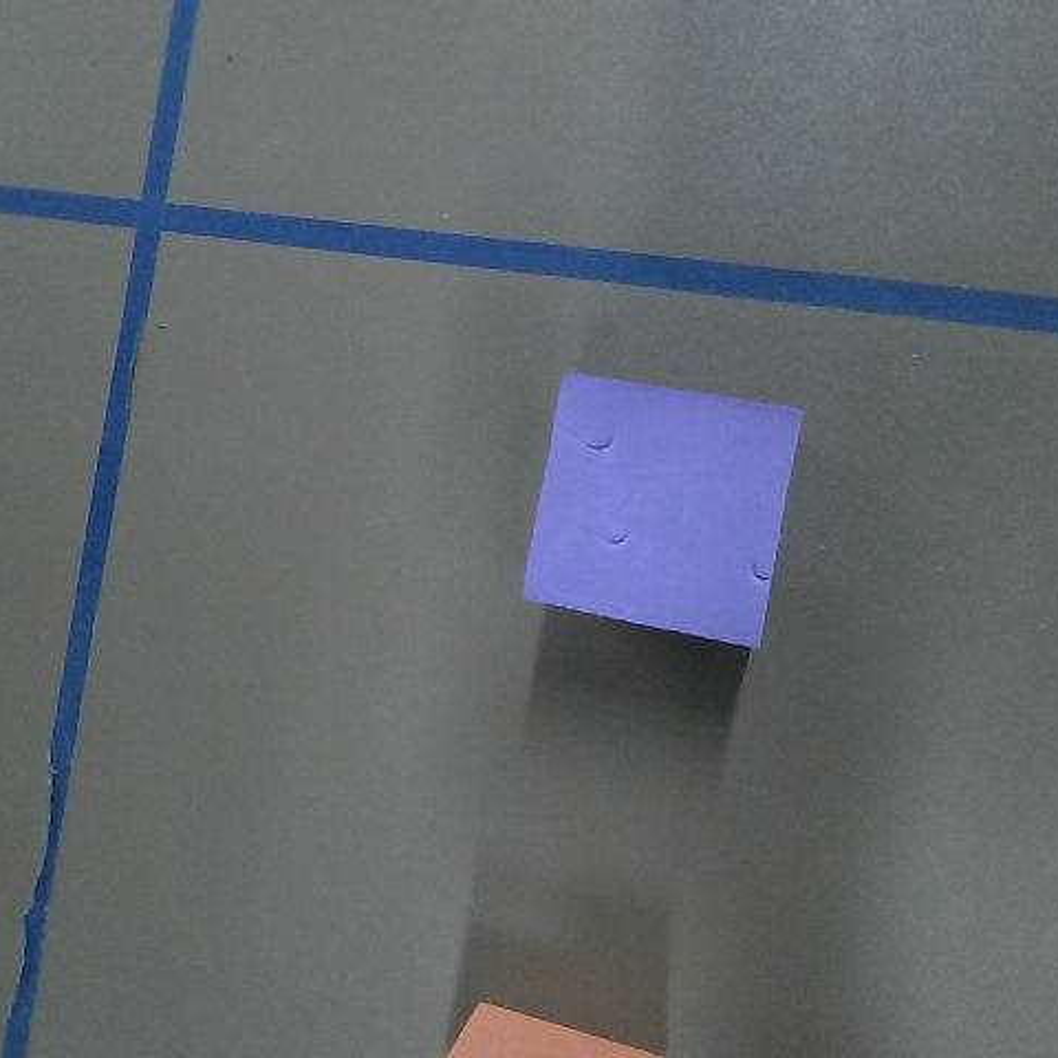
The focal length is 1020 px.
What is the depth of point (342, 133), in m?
0.343
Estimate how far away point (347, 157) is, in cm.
34.2
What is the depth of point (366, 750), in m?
0.337
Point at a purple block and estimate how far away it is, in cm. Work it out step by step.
Pixel: (657, 527)
Opposite edges: (542, 484), (778, 529)
Span in the image = √((778 - 542)² + (529 - 484)²) = 240 px
Actual span ≈ 6.0 cm
Distance from the camera = focal length · actual span / span in the image = 1020 · 6.0 / 240 = 25.5 cm
